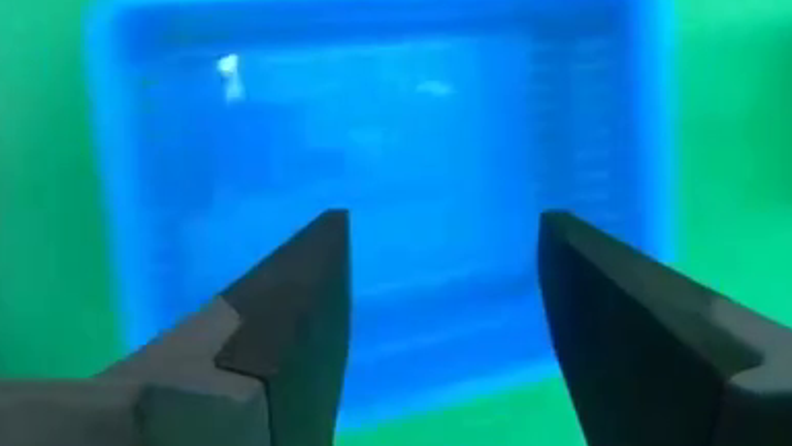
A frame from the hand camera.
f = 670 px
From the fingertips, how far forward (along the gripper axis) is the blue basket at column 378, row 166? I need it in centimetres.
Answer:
Approximately 12.5 centimetres.
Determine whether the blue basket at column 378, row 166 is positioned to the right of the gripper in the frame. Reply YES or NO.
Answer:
NO.
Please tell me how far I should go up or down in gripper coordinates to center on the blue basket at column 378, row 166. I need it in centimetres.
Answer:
Down 3.9 centimetres.
